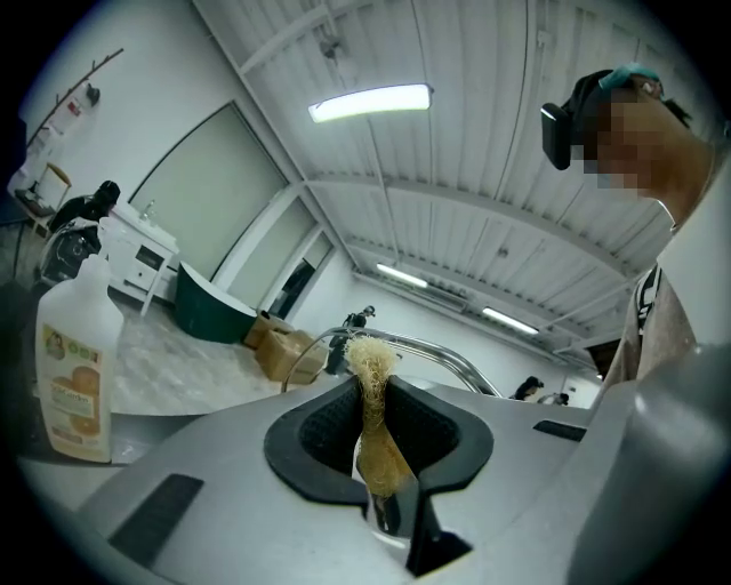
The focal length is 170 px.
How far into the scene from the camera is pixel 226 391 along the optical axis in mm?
1151

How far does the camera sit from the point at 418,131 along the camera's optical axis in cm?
131.9

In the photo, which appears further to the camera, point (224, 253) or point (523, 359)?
point (523, 359)

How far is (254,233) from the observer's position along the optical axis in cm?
230.5

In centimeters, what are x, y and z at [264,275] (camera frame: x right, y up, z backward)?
(-195.9, 27.2, -286.3)

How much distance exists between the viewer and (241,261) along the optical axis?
226.7 cm

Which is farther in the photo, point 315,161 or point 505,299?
point 505,299

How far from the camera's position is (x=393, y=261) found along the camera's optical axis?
367.5cm

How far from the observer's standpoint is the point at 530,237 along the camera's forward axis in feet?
5.34

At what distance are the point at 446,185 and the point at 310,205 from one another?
2.45m

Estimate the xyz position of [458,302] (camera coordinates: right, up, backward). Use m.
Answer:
(2.071, -0.274, -3.886)

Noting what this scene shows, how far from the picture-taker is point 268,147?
191.0 centimetres

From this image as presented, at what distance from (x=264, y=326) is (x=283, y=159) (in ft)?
8.58

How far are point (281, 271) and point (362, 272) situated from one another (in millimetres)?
2430

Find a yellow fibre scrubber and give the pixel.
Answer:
[376, 422]

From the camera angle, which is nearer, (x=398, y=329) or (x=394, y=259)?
(x=394, y=259)

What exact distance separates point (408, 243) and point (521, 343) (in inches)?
142.04

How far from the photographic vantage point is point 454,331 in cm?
413.0
